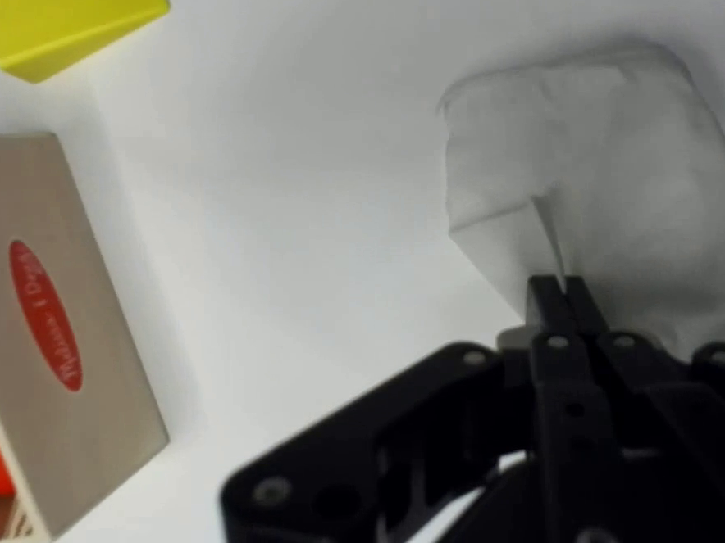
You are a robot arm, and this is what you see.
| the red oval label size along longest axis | 5.6 cm |
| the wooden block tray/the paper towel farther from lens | The wooden block tray |
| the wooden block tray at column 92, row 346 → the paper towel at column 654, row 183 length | 20.4 cm |
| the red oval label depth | 20.5 cm |
